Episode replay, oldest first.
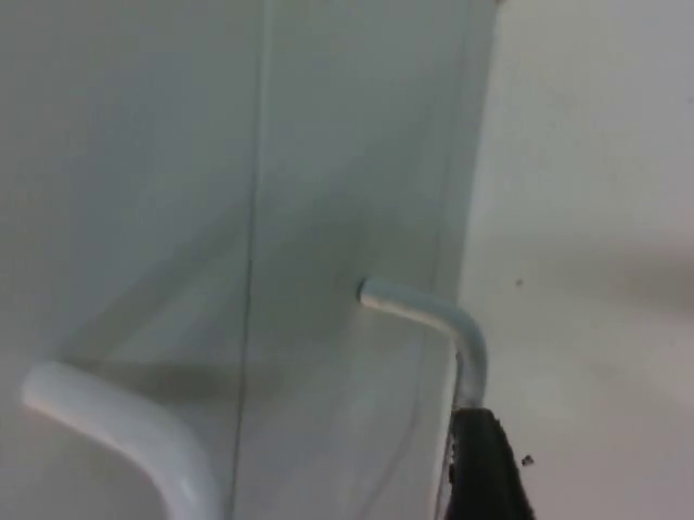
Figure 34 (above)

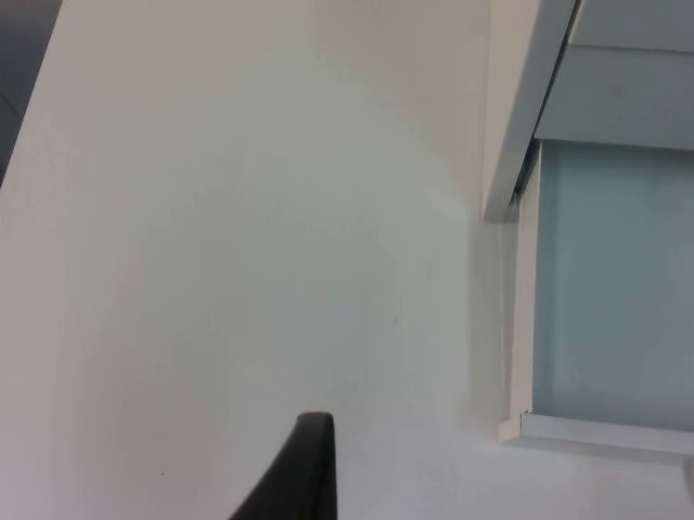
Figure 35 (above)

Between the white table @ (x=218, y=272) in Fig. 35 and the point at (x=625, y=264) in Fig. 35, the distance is 11.2 inches.
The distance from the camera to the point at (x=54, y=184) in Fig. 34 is 3.2 inches.
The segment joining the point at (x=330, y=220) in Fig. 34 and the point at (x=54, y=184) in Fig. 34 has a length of 2.4 inches.
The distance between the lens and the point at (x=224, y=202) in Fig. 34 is 4.1 inches.
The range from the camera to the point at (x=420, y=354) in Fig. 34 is 7.0 inches.
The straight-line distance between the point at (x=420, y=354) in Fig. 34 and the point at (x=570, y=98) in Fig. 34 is 3.0 inches.
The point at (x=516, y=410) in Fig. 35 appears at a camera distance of 16.0 inches.
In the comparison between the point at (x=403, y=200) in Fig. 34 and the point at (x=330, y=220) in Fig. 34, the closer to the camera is the point at (x=330, y=220) in Fig. 34.
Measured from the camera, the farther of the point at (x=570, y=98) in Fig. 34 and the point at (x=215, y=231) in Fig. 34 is the point at (x=570, y=98) in Fig. 34.
